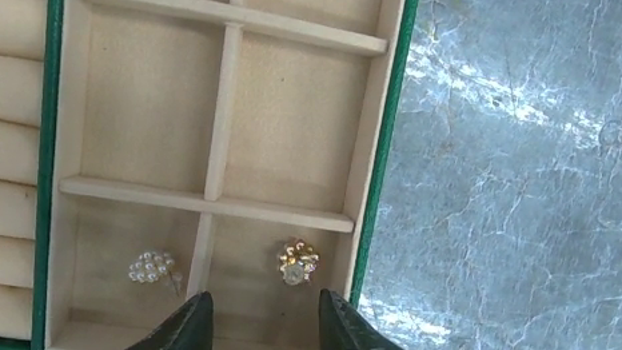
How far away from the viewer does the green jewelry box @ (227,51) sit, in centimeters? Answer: 13.8 cm
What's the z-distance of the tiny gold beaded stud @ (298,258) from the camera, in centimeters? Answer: 15.8 cm
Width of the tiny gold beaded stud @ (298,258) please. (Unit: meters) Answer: 0.013 m
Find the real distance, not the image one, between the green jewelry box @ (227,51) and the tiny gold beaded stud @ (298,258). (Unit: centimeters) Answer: 6.2 cm
